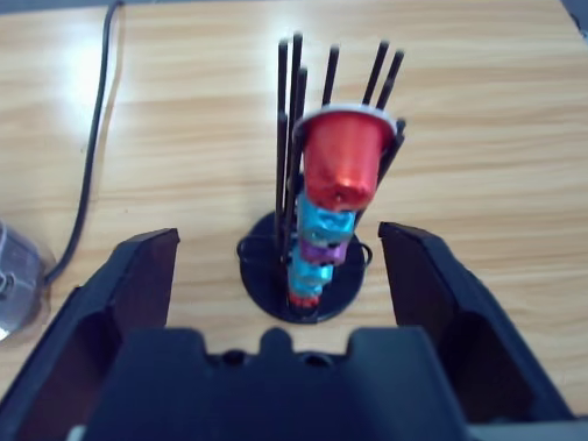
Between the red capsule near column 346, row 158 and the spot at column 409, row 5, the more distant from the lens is the spot at column 409, row 5.
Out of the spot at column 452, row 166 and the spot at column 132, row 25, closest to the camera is the spot at column 452, row 166.
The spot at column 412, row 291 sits ten centimetres from the camera.
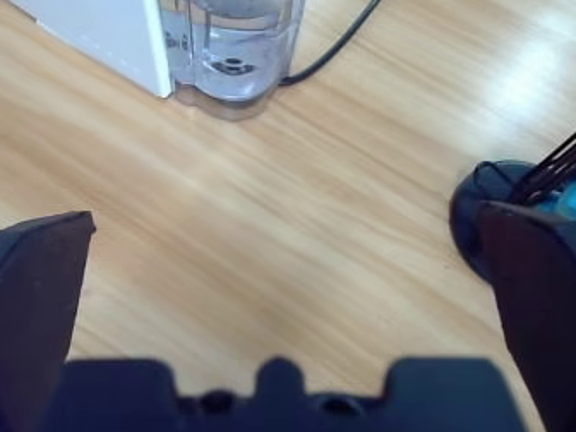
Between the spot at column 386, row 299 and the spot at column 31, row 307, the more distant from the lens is the spot at column 386, row 299.
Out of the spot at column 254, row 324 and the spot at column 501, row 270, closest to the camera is the spot at column 501, row 270.
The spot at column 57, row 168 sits thirty-six centimetres from the camera.
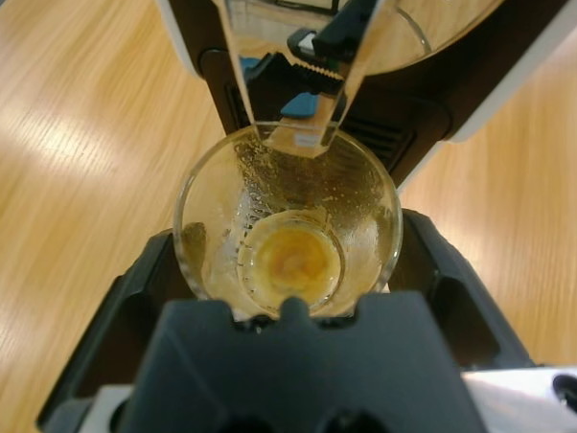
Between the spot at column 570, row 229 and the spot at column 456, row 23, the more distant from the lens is the spot at column 570, row 229.
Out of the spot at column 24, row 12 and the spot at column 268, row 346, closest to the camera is the spot at column 268, row 346.
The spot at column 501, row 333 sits six centimetres from the camera.
